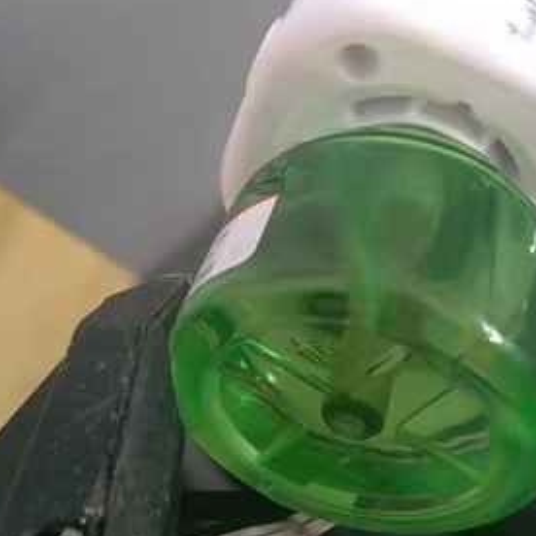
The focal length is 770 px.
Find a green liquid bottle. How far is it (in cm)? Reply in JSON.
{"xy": [366, 344], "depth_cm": 7.7}
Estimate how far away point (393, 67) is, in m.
0.099
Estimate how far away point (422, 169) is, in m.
0.087
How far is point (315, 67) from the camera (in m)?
0.104
